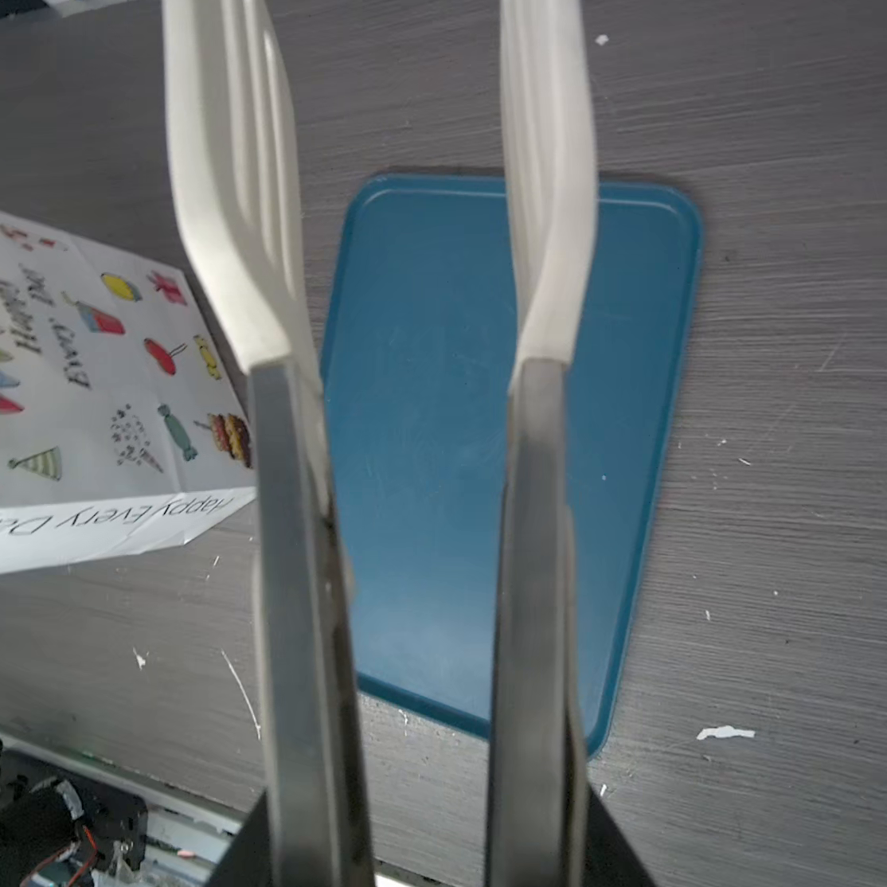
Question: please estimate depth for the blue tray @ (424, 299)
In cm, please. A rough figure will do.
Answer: The distance between the lens and the blue tray is 42 centimeters.

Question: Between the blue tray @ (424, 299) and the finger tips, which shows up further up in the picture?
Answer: In the picture, the blue tray @ (424, 299) appears further up.

